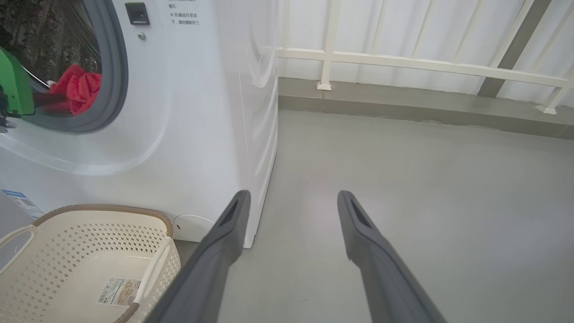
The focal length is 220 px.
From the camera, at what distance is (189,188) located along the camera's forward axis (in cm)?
36.0

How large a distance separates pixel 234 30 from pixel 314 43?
833 mm

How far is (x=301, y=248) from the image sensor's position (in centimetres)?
48.5

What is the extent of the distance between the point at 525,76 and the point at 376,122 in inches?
28.80

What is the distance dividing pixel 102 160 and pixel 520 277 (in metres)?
0.796

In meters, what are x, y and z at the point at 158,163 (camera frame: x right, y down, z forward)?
(-0.194, -0.027, 0.331)

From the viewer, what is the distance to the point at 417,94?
101.9cm

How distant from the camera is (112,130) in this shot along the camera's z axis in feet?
1.069

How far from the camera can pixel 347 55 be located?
929mm

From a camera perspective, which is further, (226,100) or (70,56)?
(70,56)

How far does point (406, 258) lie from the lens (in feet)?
1.513

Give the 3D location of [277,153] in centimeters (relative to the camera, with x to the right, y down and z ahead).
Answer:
(-3.4, -9.6, 76.4)

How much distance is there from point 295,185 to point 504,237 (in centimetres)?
51.4

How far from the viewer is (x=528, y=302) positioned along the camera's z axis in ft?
1.216

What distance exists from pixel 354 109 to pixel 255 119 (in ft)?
2.300

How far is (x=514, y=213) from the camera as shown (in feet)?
1.812

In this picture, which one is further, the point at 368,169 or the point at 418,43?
the point at 418,43

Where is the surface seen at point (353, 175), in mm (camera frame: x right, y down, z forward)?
(202, -17, 679)

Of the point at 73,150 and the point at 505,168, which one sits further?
the point at 505,168

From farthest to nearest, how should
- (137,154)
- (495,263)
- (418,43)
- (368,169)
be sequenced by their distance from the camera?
(418,43) > (368,169) > (495,263) > (137,154)

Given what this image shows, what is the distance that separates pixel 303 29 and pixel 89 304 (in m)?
1.096

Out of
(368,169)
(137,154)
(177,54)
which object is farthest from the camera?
(368,169)

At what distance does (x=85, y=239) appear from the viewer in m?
0.449
